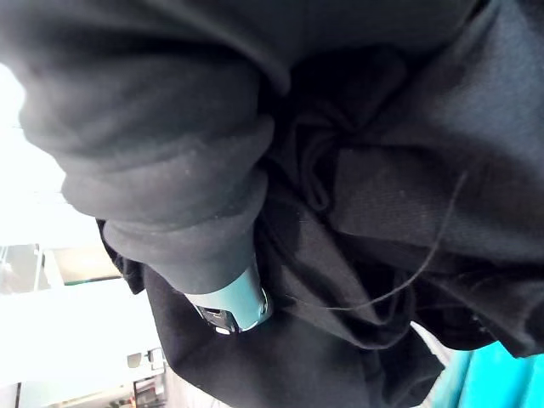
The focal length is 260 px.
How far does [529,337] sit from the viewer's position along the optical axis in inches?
2.49

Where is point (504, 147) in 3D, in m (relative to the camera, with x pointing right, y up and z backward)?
(0.055, 0.015, -0.058)

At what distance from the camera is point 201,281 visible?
0.076 metres

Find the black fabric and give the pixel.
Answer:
[382,213]

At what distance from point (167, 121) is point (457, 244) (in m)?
0.075

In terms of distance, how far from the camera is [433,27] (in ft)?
0.174

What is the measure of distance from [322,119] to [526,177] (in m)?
0.049

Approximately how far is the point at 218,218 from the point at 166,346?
7.7 cm

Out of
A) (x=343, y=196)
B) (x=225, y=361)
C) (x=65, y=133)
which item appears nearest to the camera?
(x=65, y=133)

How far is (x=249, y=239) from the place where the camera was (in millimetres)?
75

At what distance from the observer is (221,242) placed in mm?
65

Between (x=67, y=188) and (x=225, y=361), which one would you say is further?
(x=225, y=361)

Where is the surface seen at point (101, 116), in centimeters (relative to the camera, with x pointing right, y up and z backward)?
(-3.0, 1.8, -4.7)

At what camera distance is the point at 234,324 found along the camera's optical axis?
0.095 metres

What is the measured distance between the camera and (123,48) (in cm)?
4.4

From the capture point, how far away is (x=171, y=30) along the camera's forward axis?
1.66 inches

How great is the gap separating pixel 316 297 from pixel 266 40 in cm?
7.6

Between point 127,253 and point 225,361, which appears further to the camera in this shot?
point 225,361
